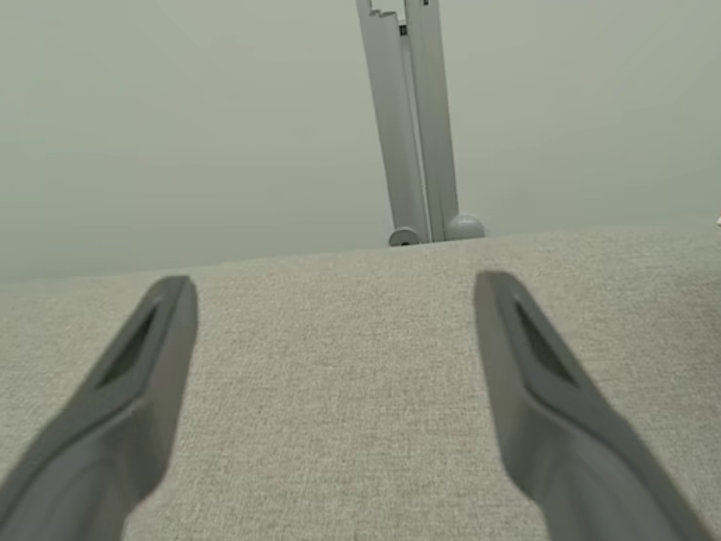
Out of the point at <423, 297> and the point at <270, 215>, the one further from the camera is the point at <270, 215>.
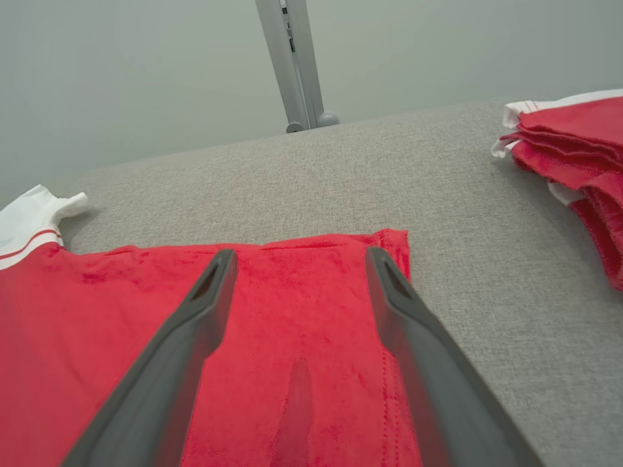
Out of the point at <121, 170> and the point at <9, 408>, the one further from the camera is the point at <121, 170>.
